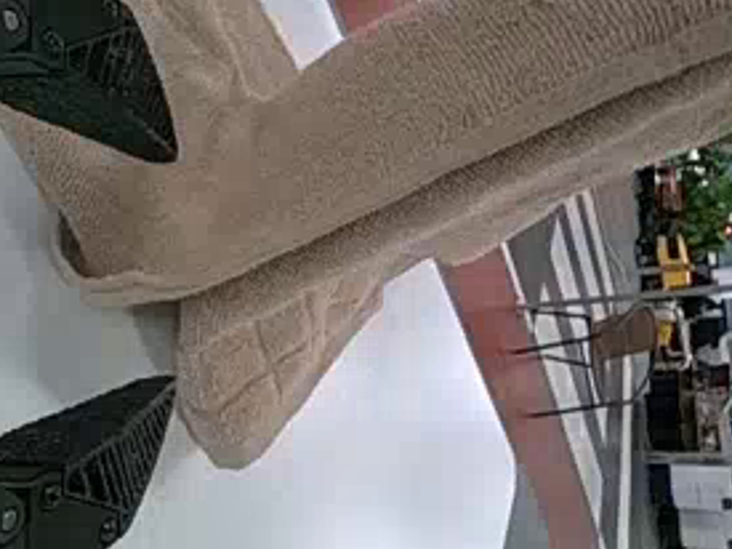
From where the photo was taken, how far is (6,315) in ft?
0.72

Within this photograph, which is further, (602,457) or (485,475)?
(602,457)

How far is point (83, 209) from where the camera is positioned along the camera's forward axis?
23.1 cm

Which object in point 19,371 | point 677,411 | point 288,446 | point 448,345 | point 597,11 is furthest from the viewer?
point 677,411

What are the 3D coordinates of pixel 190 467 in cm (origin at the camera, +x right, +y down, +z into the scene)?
(-8.4, 9.3, 28.1)

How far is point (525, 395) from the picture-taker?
3450 mm

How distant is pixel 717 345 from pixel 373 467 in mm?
9391

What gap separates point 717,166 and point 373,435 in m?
10.59

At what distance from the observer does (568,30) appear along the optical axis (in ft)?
0.54

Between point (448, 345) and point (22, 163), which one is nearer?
point (22, 163)

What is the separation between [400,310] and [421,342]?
0.153ft

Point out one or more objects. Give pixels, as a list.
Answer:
- towel (291, 179)

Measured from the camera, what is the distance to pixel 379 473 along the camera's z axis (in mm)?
428

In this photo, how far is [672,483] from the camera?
25.019 feet

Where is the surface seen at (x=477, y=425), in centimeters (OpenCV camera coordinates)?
(11.7, 15.7, 59.8)

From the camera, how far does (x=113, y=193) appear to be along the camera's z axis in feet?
0.77

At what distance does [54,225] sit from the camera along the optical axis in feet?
0.78

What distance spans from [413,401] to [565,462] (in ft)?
13.34
